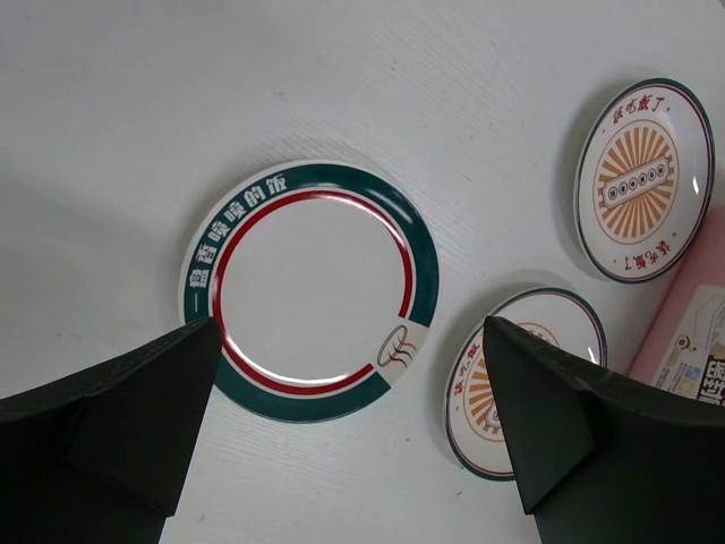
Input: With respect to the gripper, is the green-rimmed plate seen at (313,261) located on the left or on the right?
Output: left
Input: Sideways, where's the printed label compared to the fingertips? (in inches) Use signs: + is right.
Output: 11.8
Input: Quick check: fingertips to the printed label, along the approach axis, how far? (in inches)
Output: 3.9
